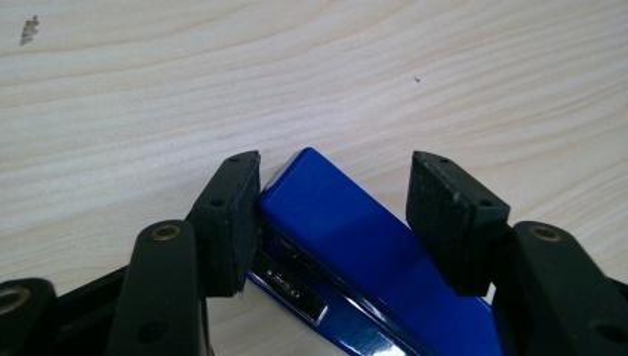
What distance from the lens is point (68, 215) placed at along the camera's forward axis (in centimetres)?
12.9

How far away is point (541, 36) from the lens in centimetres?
20.1

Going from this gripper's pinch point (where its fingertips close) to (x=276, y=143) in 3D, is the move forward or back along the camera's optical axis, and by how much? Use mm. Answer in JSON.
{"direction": "forward", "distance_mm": 39}

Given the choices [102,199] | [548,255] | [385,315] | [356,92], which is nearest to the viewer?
[548,255]

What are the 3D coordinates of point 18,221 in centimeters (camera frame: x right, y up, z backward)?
(-11.6, -1.7, -12.5)

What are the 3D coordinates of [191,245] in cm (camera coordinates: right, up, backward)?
(-2.5, -1.4, -6.7)

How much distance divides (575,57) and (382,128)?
14.7 centimetres

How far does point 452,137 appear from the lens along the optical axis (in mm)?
169

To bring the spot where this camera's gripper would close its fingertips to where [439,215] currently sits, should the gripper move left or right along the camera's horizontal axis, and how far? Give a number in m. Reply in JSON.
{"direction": "right", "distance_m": 0.024}

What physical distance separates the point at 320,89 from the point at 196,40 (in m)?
0.066

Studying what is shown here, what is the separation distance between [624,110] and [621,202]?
6.2 centimetres

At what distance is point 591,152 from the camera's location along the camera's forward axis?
0.184 metres

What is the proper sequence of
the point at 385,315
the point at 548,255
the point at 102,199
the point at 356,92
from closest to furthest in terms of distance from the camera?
the point at 548,255, the point at 385,315, the point at 102,199, the point at 356,92

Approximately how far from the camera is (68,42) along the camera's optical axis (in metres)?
0.146

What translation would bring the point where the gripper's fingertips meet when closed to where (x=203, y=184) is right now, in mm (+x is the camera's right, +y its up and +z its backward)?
(-58, 3, -28)

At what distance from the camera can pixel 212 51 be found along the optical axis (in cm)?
15.8

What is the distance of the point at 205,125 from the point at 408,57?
0.377 ft

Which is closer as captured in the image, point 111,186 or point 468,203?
point 468,203

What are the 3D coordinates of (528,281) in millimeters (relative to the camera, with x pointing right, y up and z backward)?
(42, -20, -62)

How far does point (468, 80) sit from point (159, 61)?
164mm

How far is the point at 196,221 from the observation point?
2.88 inches

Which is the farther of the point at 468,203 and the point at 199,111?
the point at 199,111

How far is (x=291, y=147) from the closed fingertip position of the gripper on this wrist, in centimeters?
4.9

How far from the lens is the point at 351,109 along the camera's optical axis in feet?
0.534

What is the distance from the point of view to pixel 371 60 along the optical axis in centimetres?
17.2

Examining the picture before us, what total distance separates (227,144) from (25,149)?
0.082m
